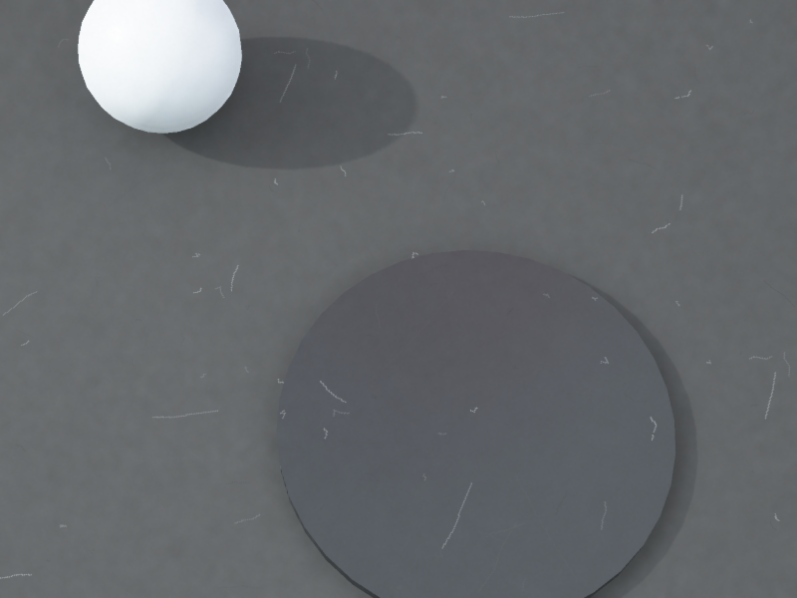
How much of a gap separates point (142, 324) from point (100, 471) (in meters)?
0.041

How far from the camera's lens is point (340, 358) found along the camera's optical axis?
36.7 centimetres

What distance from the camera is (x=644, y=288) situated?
383 millimetres

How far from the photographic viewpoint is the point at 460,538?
0.347 meters

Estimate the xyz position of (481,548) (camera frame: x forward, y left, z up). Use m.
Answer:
(0.346, -0.020, -0.059)

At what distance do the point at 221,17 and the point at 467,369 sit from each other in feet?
0.363

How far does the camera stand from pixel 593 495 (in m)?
0.353

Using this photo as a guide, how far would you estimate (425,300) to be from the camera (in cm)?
37.5

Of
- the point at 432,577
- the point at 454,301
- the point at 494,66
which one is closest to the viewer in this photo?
the point at 432,577

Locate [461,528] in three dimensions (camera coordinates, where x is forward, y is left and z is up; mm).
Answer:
(348, -15, -55)

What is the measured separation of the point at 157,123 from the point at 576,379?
0.415 feet

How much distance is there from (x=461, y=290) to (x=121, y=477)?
9.8 centimetres

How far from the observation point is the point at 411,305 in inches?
14.73

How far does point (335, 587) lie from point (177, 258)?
98 mm

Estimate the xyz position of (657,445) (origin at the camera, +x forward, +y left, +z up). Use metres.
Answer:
(0.359, -0.064, -0.036)

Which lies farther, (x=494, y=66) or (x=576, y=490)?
(x=494, y=66)

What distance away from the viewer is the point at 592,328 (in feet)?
1.223

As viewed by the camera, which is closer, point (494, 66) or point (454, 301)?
point (454, 301)

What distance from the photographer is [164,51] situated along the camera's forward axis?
0.365 m

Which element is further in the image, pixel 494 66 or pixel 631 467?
pixel 494 66

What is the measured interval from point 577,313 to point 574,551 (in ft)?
0.208

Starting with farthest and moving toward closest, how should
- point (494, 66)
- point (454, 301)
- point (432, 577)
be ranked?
point (494, 66) → point (454, 301) → point (432, 577)

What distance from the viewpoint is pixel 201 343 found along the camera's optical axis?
0.372 m
